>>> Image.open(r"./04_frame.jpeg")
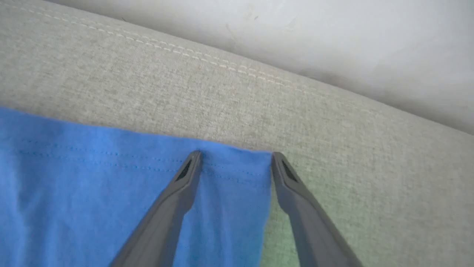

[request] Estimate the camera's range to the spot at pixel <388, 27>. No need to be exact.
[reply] Approximately 0.14 m.
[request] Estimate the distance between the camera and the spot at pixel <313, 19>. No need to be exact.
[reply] Looks like 0.15 m.
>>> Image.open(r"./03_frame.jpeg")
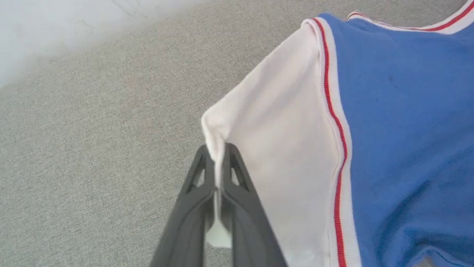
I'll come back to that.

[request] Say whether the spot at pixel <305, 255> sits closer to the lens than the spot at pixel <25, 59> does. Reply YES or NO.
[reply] YES
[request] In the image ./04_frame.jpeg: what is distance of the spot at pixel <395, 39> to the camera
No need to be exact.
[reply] Roughly 0.15 m from the viewpoint.
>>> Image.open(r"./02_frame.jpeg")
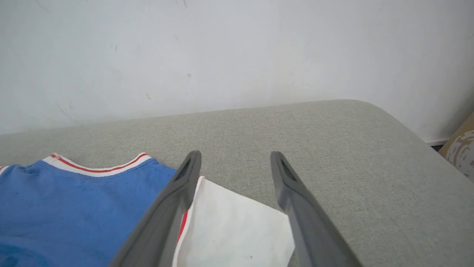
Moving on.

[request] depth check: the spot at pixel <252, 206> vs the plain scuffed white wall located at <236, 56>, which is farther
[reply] The plain scuffed white wall located at <236, 56> is farther.
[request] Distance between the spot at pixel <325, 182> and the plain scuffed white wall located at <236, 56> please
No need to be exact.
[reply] ~0.35 m
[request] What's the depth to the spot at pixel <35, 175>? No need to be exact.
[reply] I'd say 0.25 m.
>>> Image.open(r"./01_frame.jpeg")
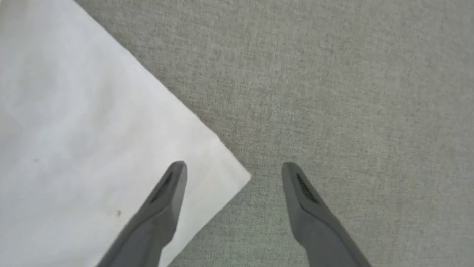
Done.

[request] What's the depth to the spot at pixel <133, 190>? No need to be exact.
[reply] 0.11 m from the camera.
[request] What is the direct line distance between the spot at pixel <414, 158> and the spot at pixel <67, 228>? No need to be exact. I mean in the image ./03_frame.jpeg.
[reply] Straight line: 0.29 m.
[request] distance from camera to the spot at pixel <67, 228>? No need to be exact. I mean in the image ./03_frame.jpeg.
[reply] The depth is 0.21 m.
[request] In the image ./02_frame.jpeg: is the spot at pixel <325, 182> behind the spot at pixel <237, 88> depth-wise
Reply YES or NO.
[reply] NO
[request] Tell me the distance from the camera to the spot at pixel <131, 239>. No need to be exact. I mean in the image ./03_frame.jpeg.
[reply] Maybe 0.20 m.
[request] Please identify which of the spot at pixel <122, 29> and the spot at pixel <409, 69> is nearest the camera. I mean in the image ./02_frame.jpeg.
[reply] The nearer one is the spot at pixel <122, 29>.
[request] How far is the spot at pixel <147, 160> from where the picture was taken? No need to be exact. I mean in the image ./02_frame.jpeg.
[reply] Roughly 0.25 m.
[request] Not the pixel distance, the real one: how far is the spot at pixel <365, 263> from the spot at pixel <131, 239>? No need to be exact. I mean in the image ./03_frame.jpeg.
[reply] It's about 0.17 m.
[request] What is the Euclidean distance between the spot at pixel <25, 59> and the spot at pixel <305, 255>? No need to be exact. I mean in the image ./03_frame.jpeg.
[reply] About 0.50 m.
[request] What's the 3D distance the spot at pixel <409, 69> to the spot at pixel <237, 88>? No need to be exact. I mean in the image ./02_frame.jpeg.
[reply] Approximately 0.46 m.
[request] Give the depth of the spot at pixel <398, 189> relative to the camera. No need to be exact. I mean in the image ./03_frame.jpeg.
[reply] Approximately 0.19 m.
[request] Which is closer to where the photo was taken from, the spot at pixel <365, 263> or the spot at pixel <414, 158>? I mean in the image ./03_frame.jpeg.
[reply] The closer one is the spot at pixel <365, 263>.
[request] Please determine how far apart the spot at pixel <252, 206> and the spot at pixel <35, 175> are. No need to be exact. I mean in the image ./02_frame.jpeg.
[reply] Looks like 0.31 m.
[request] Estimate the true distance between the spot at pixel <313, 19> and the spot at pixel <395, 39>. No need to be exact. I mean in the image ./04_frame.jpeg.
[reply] Close to 0.07 m.
